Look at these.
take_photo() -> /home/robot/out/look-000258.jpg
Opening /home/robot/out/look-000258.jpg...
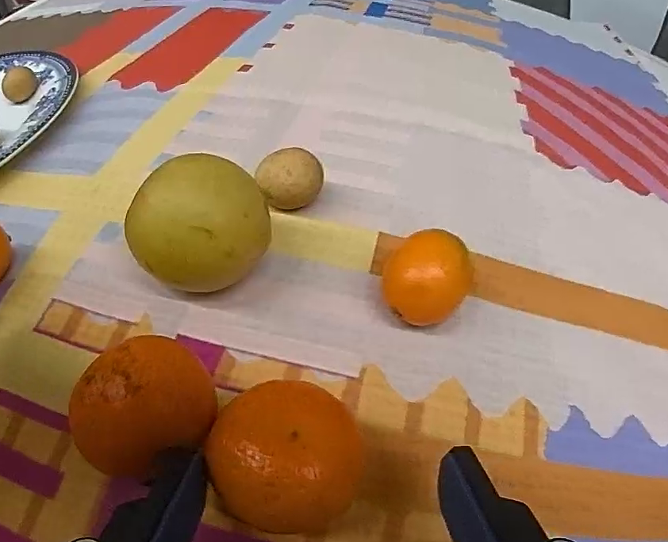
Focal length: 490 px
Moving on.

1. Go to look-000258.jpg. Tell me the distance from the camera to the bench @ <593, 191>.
0.25 meters
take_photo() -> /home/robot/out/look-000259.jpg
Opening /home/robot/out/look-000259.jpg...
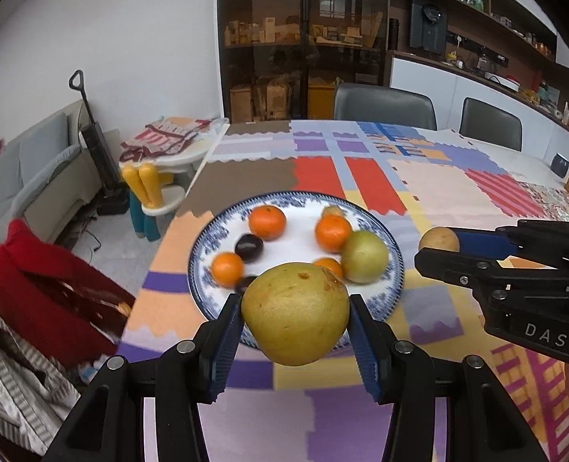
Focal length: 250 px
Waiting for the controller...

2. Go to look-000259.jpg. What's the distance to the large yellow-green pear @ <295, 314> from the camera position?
0.09 meters
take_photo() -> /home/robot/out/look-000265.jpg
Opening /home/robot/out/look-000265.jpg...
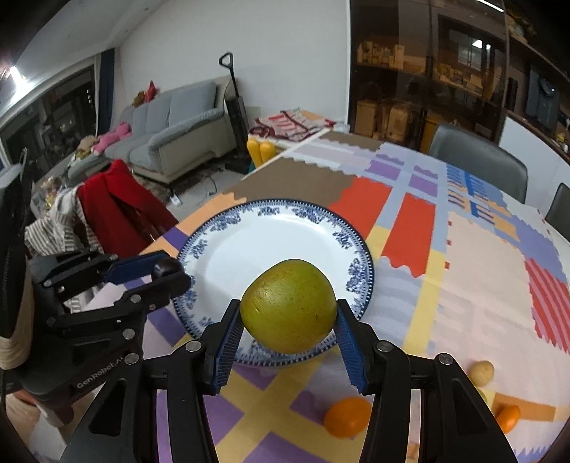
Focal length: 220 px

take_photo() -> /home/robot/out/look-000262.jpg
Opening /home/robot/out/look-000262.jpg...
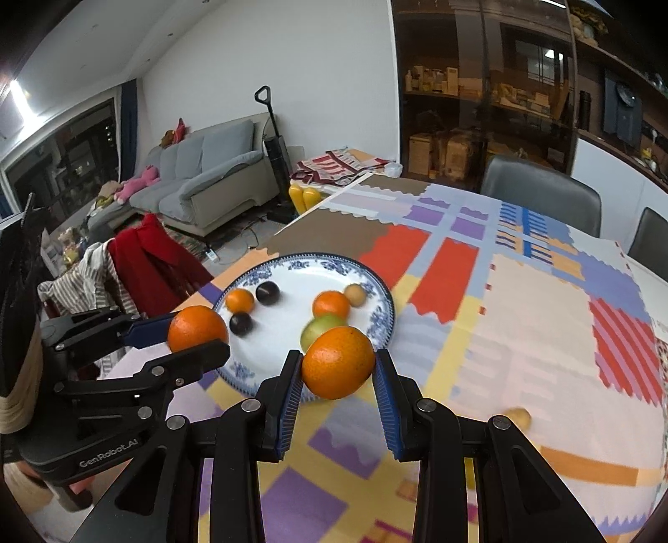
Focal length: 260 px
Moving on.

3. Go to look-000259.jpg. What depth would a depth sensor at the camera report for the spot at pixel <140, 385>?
0.06 meters
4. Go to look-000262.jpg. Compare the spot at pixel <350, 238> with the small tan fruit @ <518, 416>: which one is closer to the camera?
The small tan fruit @ <518, 416>
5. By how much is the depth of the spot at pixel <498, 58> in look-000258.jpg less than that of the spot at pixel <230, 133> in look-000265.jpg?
1.49 meters
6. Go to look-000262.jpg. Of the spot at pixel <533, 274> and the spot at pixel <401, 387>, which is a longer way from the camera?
The spot at pixel <533, 274>
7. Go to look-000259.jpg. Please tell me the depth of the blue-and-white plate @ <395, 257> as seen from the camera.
0.24 meters
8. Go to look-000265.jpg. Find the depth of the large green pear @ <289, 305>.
0.09 meters
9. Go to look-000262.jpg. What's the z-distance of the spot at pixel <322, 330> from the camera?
0.22 meters
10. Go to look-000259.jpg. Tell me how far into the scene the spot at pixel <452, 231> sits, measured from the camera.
0.14 meters
